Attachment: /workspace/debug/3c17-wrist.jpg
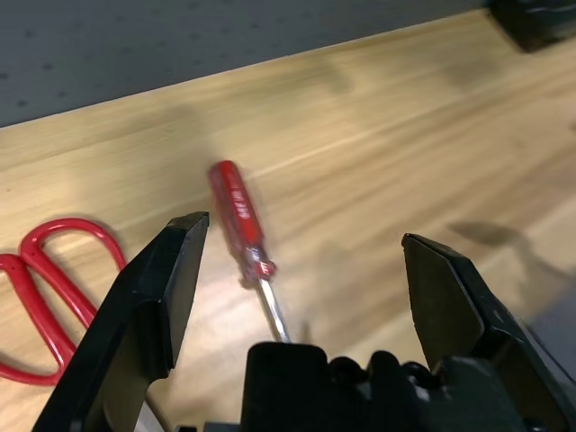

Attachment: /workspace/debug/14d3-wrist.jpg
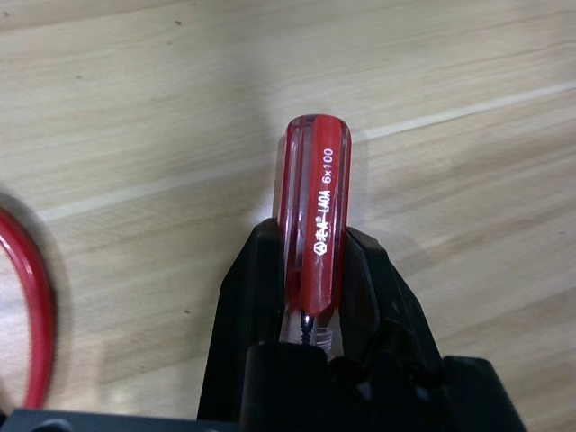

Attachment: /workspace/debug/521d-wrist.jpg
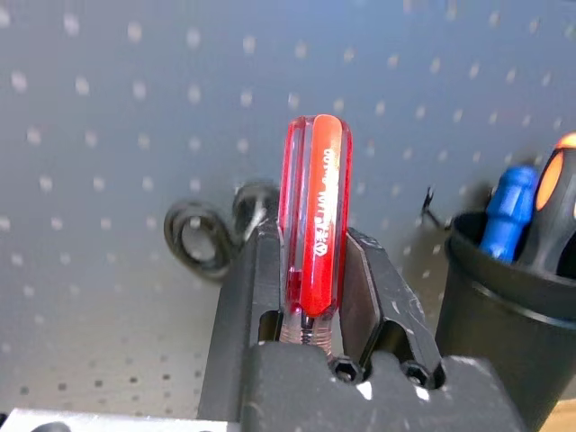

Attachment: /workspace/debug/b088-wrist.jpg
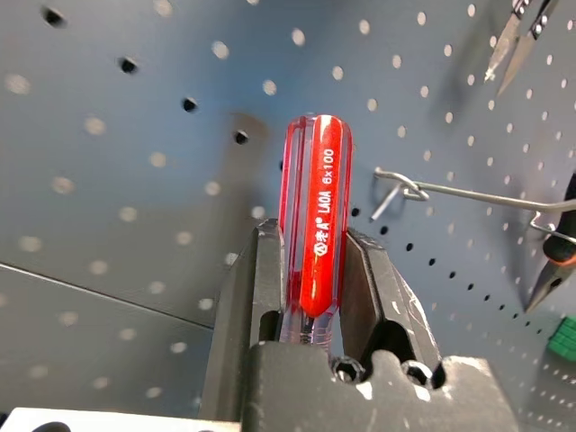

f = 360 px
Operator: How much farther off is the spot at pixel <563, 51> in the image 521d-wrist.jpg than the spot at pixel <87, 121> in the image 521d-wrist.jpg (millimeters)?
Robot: 27 millimeters.
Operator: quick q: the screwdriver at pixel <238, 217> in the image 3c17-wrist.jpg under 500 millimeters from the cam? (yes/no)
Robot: Yes.
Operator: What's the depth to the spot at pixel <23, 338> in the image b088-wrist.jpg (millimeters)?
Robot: 136 millimeters.
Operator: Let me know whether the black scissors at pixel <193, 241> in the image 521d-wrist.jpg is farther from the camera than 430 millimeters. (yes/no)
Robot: No.
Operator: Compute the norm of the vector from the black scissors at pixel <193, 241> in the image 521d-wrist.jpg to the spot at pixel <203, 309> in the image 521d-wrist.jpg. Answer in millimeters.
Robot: 75 millimeters.
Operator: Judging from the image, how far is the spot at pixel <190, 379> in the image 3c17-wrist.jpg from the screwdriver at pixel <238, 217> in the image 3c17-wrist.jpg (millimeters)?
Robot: 101 millimeters.
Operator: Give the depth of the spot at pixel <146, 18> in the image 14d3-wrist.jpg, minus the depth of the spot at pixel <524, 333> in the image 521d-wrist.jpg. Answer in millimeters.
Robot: -24 millimeters.
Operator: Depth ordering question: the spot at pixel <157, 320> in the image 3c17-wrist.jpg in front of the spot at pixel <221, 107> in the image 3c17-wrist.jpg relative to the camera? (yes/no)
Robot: Yes.
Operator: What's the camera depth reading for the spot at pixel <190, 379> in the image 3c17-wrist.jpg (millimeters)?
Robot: 204 millimeters.
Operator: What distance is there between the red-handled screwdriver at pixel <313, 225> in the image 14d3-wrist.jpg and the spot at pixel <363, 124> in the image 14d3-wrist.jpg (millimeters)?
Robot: 51 millimeters.
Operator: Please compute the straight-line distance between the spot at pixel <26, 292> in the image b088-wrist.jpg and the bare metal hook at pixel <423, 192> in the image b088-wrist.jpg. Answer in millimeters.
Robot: 187 millimeters.
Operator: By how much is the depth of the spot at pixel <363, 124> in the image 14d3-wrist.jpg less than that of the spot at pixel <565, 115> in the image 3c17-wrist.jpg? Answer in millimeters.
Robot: 185 millimeters.
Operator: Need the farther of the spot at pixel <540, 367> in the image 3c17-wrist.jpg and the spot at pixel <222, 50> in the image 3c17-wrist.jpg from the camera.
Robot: The spot at pixel <222, 50> in the image 3c17-wrist.jpg.
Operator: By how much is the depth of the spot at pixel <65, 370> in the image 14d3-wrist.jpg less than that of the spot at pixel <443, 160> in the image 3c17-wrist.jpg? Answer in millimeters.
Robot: 168 millimeters.
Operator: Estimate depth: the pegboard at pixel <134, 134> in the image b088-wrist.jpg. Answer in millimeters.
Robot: 132 millimeters.
